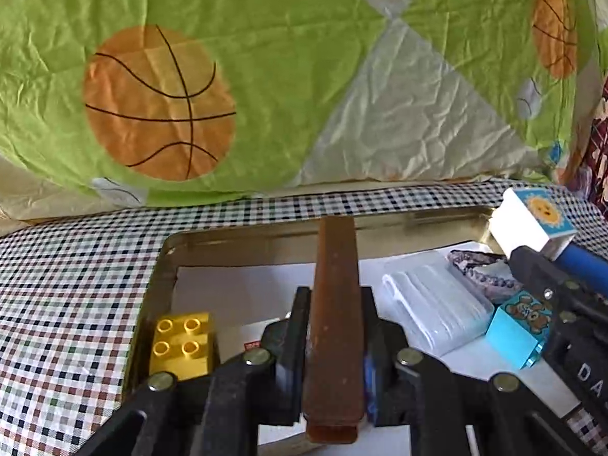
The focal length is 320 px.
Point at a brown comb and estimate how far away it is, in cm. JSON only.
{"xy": [334, 303], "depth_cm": 9.8}
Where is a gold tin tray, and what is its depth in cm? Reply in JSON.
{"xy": [168, 257], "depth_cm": 20.5}
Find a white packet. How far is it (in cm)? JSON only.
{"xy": [433, 308], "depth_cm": 20.0}
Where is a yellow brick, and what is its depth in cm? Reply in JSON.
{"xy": [184, 342], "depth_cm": 14.0}
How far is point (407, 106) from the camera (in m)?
0.34
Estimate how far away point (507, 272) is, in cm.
20.0
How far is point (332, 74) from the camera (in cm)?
29.1
